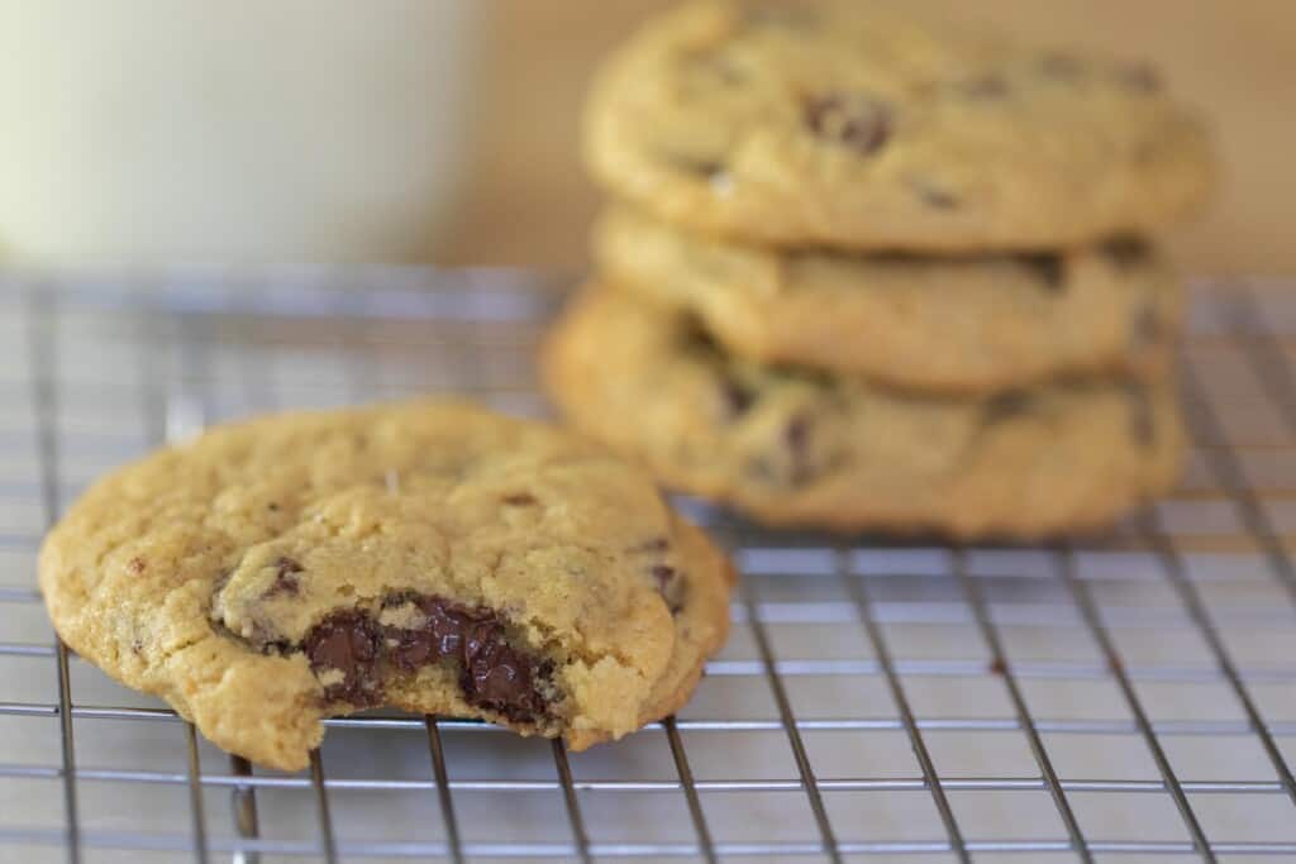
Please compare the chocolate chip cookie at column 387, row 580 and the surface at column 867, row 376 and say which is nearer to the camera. the chocolate chip cookie at column 387, row 580
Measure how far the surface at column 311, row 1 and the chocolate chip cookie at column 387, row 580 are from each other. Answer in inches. ~5.1in
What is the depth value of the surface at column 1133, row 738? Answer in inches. ~12.9in
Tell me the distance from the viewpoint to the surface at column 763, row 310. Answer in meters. ~0.360m
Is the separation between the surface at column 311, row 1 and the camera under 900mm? yes
